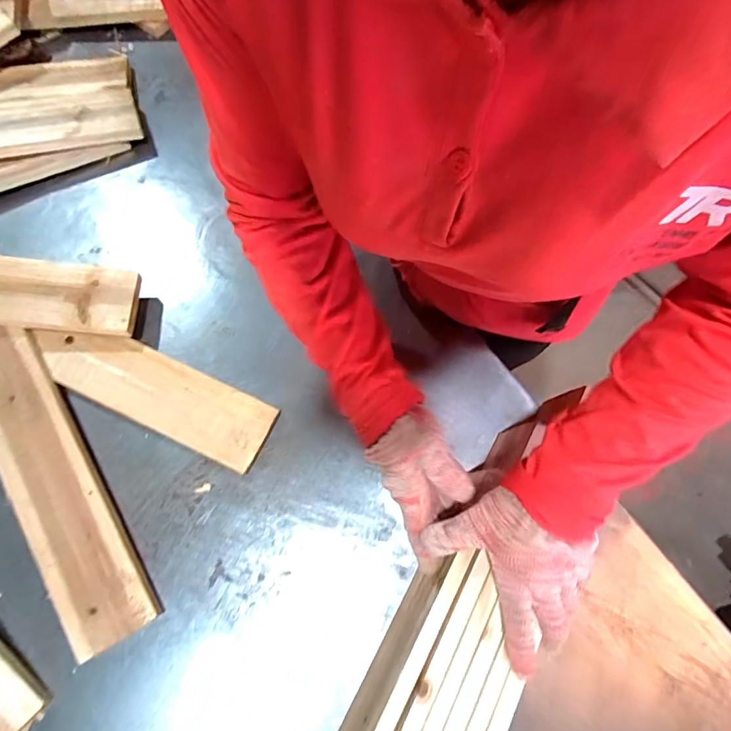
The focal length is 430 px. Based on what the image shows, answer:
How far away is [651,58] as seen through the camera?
14.7 centimetres

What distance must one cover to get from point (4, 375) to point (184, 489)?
0.745 ft

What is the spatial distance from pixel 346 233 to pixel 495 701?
1.221ft

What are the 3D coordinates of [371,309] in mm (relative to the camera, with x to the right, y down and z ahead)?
(5, -49, 397)

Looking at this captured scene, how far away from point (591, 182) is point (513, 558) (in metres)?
0.27

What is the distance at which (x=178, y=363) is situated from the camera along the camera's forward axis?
50.5 centimetres

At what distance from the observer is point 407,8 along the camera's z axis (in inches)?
7.08

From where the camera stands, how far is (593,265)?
0.23 meters

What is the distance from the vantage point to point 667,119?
0.497 feet

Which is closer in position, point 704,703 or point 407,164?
point 407,164

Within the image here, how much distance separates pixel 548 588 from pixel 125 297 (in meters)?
0.51

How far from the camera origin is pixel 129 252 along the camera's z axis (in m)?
0.58

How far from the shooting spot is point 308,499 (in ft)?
1.49

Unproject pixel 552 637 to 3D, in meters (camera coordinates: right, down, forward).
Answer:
(0.156, 0.227, 0.340)

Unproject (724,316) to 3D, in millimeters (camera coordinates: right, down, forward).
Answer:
(235, -31, 286)

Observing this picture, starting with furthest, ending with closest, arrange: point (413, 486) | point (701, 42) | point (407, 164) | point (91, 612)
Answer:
point (91, 612), point (413, 486), point (407, 164), point (701, 42)

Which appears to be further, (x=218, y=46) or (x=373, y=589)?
(x=373, y=589)

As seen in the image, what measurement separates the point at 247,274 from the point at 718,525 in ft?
4.74

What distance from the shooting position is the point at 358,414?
1.179 feet

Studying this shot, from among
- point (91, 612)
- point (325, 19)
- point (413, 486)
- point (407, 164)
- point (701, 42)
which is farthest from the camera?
point (91, 612)

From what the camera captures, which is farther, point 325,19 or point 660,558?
point 660,558

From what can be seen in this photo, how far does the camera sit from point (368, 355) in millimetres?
369

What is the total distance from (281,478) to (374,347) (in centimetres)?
19.1
